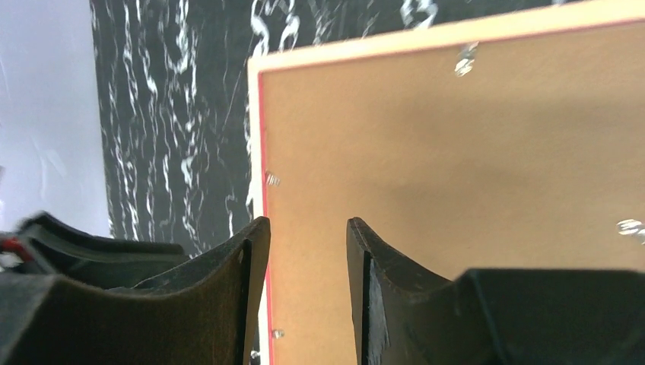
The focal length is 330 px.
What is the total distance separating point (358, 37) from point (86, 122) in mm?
546

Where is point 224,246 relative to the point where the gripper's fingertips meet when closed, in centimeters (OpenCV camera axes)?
(-2.4, 0.2, -4.4)

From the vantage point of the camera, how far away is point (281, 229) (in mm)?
354

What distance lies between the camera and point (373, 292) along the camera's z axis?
0.080 metres

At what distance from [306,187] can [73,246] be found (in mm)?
196

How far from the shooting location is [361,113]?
0.934 ft

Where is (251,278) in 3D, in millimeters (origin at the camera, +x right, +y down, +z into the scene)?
(-24, 31, 111)

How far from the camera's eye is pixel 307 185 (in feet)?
1.072

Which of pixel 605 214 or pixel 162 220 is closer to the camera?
pixel 605 214

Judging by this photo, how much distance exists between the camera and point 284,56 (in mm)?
309

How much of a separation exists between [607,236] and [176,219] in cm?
48.7

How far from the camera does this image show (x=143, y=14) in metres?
0.460

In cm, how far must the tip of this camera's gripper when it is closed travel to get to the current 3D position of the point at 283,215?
20.4

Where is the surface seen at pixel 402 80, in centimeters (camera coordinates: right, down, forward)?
(6.3, -8.4, 26.2)

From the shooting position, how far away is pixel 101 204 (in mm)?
620

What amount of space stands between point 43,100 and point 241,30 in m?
0.411

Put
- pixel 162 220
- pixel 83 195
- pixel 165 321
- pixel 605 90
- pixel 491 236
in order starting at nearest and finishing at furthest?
pixel 165 321, pixel 605 90, pixel 491 236, pixel 162 220, pixel 83 195

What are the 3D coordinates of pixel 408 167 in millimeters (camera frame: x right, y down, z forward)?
(70, -15, 270)

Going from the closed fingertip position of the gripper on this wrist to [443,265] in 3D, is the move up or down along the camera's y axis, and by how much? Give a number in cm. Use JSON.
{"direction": "down", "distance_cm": 4.5}

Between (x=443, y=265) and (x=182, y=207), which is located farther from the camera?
(x=182, y=207)

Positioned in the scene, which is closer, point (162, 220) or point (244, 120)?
point (244, 120)

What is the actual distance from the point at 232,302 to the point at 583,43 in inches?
9.49

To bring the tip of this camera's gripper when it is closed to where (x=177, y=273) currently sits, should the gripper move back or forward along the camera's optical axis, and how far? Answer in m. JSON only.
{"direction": "back", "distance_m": 0.066}

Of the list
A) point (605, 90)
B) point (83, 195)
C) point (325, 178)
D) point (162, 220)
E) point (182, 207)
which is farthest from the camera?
point (83, 195)

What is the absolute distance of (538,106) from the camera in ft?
0.709

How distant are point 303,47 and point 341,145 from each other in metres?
0.105

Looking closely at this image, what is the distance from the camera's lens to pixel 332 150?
305 millimetres
